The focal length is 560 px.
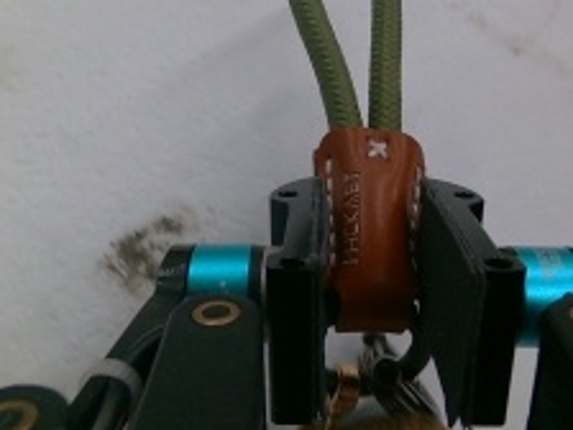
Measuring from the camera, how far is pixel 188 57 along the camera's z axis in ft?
0.570

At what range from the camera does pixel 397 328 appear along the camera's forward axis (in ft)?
0.315

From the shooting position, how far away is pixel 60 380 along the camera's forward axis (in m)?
0.129

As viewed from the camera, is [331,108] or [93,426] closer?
[93,426]

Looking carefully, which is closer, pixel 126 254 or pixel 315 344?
pixel 315 344

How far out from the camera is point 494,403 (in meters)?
0.079

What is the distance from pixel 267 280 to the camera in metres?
0.079

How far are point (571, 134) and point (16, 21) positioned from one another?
0.182 metres

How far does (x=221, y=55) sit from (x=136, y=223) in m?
0.063

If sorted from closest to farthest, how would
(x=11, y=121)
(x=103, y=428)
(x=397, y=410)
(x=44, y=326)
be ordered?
(x=103, y=428) → (x=397, y=410) → (x=44, y=326) → (x=11, y=121)

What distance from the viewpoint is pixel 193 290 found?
0.084 m

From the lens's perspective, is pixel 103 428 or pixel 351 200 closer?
pixel 103 428

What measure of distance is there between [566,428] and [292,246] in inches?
1.69

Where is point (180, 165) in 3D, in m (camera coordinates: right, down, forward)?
(-0.029, -0.014, 0.156)

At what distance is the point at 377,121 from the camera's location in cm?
11.3

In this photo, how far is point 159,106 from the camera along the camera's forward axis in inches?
6.47

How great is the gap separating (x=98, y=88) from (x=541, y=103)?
145 mm

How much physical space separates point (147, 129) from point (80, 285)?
0.158 feet

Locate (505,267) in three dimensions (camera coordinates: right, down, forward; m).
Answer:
(0.031, 0.007, 0.077)

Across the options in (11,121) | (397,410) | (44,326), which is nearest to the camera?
(397,410)

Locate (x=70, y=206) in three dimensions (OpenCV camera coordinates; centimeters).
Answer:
(-5.6, -0.2, 14.7)

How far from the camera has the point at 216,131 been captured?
163 mm

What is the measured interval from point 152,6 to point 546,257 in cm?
14.9
